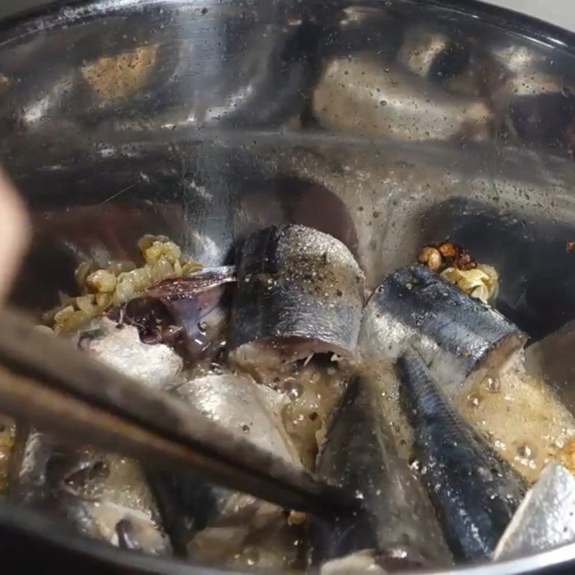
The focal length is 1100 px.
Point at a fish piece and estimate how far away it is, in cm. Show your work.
Location: (458, 467)
Endpoints: (405, 353), (494, 548)
Apparent size = √((494 − 405)² + (548 − 353)²) = 214 px
Physical size ≈ 7.5 cm
Depth = focal length × physical size / apparent size = 1100 × 7.5 / 214 = 38.6 cm
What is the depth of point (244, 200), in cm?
49.2
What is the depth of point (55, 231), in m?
0.46
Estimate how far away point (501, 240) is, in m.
0.48
